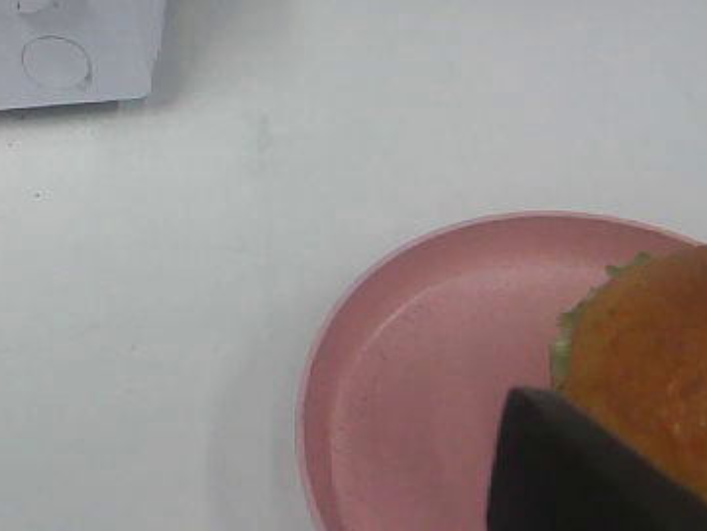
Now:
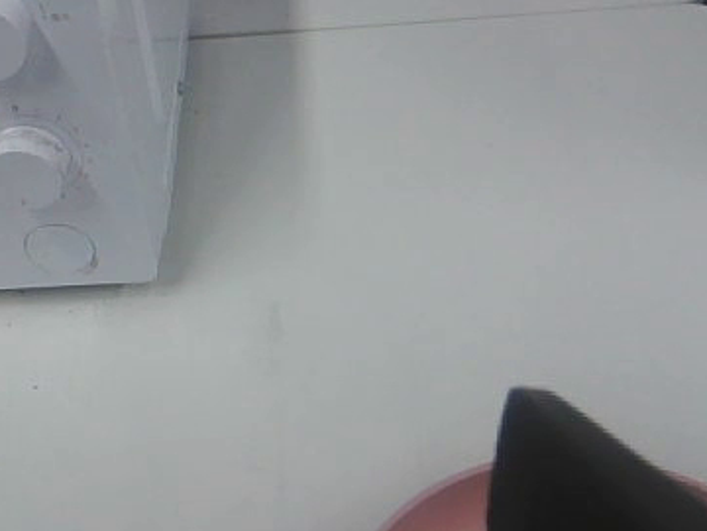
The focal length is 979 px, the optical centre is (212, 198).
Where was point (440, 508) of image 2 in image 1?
[418, 266]
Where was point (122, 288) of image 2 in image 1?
[117, 109]
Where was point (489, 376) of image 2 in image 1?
[468, 166]
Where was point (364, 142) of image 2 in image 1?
out of view
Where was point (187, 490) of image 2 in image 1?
[181, 272]
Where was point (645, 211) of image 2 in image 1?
[620, 20]
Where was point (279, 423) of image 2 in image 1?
[268, 214]
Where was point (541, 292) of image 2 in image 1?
[518, 94]
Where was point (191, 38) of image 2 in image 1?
out of view
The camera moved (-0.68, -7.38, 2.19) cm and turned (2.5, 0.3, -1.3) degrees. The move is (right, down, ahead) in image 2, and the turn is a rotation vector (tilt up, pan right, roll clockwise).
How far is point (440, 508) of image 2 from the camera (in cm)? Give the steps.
Same point in image 1: (418, 266)
Lens distortion: small
With the camera's turn undone = (418, 266) rotated by (-2.5, -0.3, 1.3) degrees = (411, 314)
Shift in y = 314 − 508 = -194 px
Pixels from centre = 314 − 198 = 116 px
Depth = (focal length × move down − pixels from centre × move ahead) ÷ shift = (979 × (-7.38) − 116 × 2.19) ÷ (-194) = (-7225.02 − 254.04) ÷ (-194) = -7479.06 ÷ (-194) = 38.6 cm
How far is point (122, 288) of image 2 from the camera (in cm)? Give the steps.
Same point in image 1: (117, 109)
Lens distortion: small
With the camera's turn undone = (117, 109) rotated by (-2.5, -0.3, 1.3) degrees = (114, 150)
Shift in y = 150 − 288 = -138 px
Pixels from centre = 150 − 198 = -48 px
Depth = (focal length × move down − pixels from centre × move ahead) ÷ shift = (979 × (-7.38) − (-48) × 2.19) ÷ (-138) = (-7225.02 − (-105.12)) ÷ (-138) = -7119.9 ÷ (-138) = 51.6 cm
